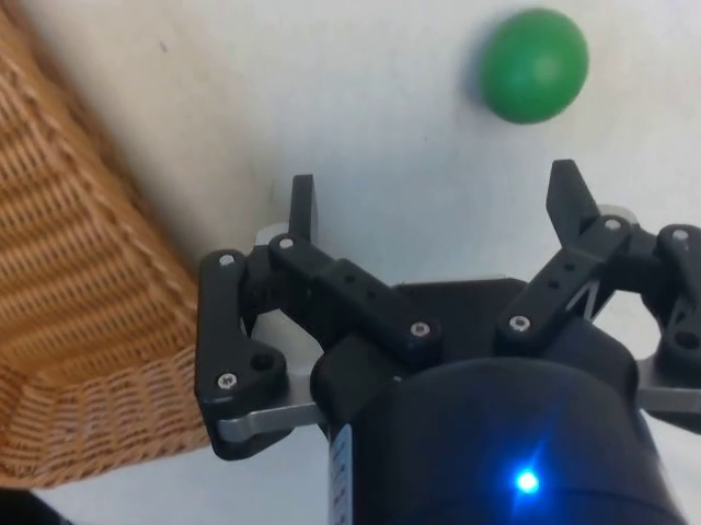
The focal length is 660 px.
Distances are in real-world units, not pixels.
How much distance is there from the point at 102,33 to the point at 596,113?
221 mm

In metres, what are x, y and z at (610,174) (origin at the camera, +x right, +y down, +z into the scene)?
(0.126, -0.049, 0.328)

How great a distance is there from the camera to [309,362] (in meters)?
0.424

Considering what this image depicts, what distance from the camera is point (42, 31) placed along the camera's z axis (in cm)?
28.5

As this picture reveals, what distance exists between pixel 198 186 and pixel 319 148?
0.216 ft

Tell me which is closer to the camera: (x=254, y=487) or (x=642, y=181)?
(x=642, y=181)

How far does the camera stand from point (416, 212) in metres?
0.345

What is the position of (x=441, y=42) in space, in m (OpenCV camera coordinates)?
(0.038, -0.099, 0.286)

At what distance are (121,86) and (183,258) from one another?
0.100m

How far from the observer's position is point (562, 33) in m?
0.250

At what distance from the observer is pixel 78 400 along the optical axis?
1.364ft

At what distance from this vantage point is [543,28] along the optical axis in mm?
249

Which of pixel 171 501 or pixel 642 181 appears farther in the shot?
pixel 171 501

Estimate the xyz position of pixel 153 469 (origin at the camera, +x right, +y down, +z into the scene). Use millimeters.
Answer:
(-151, 149, 511)

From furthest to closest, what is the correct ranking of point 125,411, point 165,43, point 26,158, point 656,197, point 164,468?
point 164,468 → point 125,411 → point 656,197 → point 26,158 → point 165,43

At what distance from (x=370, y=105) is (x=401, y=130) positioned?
0.76 inches

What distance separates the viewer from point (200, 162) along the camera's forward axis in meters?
0.328

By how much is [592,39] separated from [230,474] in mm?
392

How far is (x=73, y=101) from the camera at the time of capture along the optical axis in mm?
289

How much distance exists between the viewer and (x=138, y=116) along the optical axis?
31.2cm

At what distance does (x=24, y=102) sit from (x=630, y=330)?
338 millimetres

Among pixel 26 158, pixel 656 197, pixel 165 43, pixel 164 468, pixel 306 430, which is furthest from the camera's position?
pixel 164 468

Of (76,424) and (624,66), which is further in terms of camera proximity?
(76,424)
